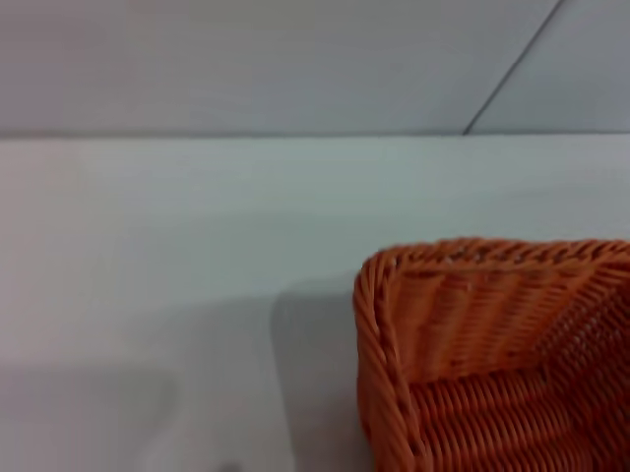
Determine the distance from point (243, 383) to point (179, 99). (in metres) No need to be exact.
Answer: 0.20 metres
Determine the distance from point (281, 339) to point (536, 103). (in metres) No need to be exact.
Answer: 0.33 metres
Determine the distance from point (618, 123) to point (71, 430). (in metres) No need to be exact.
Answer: 0.57 metres
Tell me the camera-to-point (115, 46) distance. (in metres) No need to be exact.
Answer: 0.37 metres
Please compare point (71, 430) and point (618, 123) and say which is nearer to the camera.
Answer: point (71, 430)
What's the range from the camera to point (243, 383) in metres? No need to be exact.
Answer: 0.36 metres
